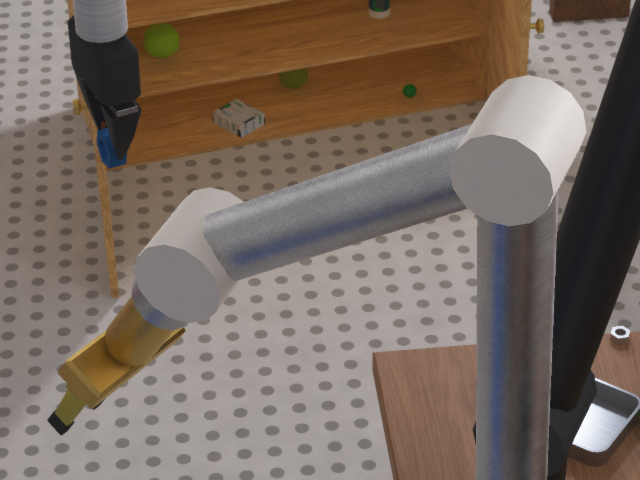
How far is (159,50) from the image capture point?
3.44 m

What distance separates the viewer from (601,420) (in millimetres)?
1814

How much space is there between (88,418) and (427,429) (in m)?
1.19

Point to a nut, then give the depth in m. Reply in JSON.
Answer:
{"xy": [620, 335], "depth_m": 1.924}

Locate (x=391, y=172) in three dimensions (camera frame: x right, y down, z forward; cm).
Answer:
(4.9, -4.6, 120.8)

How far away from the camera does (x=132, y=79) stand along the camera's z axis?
1.55 m

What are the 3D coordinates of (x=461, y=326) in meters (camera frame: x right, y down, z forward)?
(0.246, 0.151, 3.063)

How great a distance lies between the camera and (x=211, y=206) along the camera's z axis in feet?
4.34

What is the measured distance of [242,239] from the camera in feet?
4.19

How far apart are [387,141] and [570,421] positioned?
199.9 centimetres

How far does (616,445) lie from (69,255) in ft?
5.44

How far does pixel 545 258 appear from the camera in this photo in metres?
1.21

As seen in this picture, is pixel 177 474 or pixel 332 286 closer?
pixel 177 474

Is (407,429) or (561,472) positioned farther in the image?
(407,429)

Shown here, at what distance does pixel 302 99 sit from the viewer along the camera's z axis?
363.3 centimetres

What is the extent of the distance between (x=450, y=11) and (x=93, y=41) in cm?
213.6

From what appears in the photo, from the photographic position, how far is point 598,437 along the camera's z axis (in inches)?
70.63

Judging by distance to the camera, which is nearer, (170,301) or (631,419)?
(170,301)
